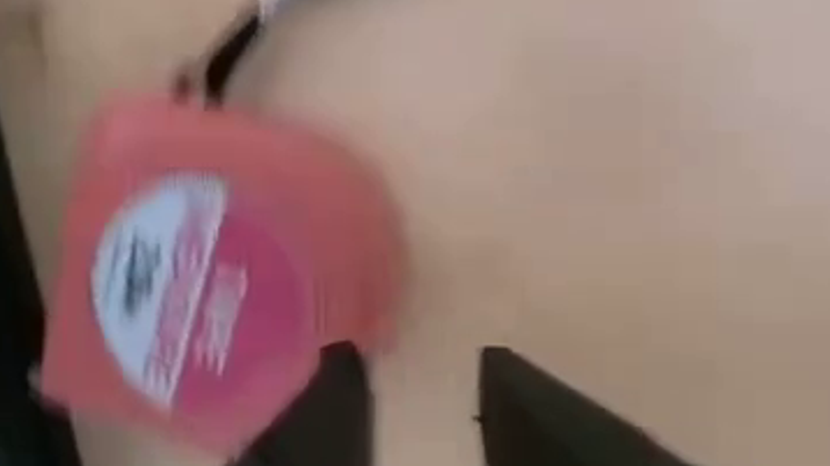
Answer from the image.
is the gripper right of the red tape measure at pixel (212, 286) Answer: Yep.
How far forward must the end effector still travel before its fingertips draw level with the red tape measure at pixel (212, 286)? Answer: 1.4 centimeters.
